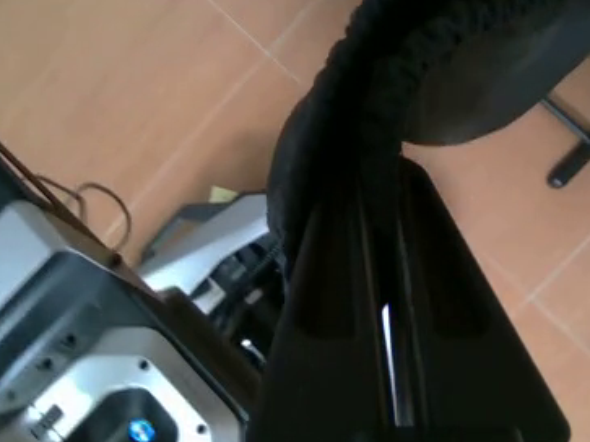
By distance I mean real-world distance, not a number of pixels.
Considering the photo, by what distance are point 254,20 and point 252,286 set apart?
2.111 feet

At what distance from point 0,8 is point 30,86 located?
0.732 ft

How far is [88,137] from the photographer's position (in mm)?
1361

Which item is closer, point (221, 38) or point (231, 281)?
point (231, 281)

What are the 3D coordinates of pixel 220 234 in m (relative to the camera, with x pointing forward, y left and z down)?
(1.029, 0.140, 0.026)

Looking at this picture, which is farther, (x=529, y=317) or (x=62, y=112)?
(x=62, y=112)

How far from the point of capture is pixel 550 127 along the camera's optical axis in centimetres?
111.2

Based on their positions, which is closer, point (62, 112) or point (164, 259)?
point (164, 259)

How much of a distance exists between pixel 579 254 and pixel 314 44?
2.506ft

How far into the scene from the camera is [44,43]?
1.375m

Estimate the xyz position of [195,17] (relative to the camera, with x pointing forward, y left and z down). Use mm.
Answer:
(1290, 240, -499)

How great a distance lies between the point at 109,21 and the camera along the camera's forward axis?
4.384 feet

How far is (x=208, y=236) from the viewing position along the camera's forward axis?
3.403 ft

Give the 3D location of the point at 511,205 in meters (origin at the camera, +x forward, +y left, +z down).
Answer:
(1.138, -0.480, -0.033)

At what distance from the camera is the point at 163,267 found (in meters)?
1.047

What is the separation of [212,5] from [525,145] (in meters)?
0.810

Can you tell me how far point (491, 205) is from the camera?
3.763ft

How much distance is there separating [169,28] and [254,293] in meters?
0.701

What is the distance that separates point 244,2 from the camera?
1.264 meters

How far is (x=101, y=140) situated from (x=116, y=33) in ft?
0.889

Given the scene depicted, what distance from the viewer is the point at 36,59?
1.381 meters
